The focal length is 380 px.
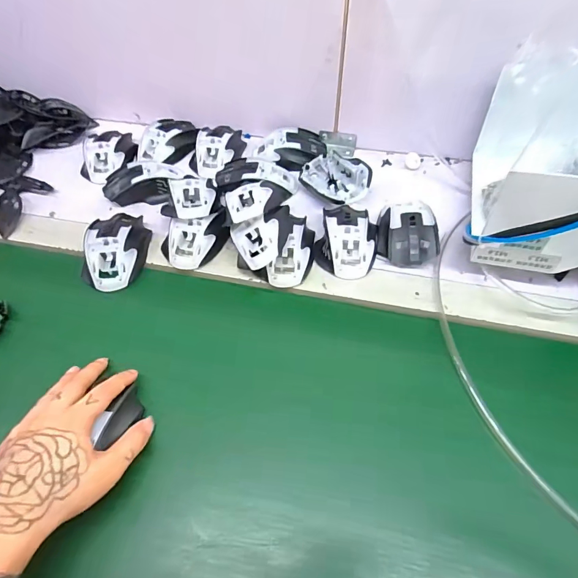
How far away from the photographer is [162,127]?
592 mm

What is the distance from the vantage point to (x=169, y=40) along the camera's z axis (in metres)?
0.598

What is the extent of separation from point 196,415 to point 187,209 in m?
0.245

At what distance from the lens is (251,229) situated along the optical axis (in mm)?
441

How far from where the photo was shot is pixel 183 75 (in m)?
0.631

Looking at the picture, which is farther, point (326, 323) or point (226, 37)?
point (226, 37)

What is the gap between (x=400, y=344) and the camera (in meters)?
0.418

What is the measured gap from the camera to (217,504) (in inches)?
14.47

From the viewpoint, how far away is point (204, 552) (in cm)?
34.3

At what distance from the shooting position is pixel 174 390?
0.395 metres

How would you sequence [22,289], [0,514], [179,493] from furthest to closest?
[22,289] > [179,493] > [0,514]

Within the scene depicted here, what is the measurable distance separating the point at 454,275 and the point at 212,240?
30.0 centimetres

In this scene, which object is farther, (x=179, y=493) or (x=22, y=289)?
(x=22, y=289)

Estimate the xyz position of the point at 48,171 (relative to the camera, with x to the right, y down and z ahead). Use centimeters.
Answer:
(-37.7, -18.3, 59.5)

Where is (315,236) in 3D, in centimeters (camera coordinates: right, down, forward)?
(3.5, -6.8, 49.7)

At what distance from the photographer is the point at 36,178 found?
1.911 feet

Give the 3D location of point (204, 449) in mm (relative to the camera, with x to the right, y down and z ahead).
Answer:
(-86, 163, 387)

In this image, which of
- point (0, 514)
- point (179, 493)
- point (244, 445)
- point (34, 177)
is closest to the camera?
point (0, 514)

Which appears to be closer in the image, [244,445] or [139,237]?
[244,445]

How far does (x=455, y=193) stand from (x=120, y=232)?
44.0cm

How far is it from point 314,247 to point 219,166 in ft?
0.702

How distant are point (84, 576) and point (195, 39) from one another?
69.8cm

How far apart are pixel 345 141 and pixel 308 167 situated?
0.104 meters
